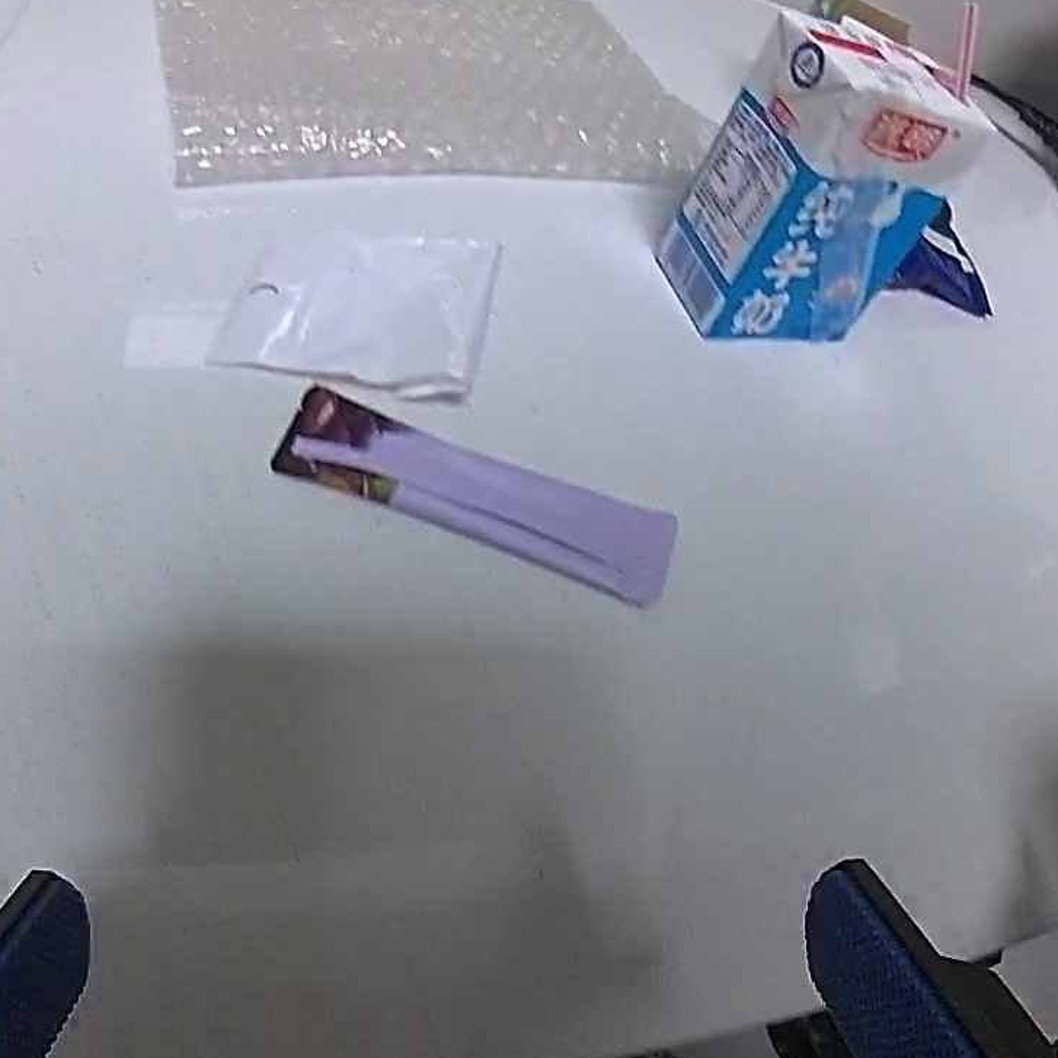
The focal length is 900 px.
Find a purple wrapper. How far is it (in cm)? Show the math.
Location: (475, 492)
Opposite edges: (288, 427), (670, 567)
Apparent size = √((670 - 288)² + (567 - 427)²) = 407 px
Physical size ≈ 10.4 cm
Distance = focal length · physical size / apparent size = 900 · 10.4 / 407 = 23.0 cm
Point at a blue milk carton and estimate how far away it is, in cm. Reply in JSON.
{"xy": [817, 216], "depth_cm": 22.4}
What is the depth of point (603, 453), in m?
0.241
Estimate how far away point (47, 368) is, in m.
0.220
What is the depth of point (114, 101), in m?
0.278
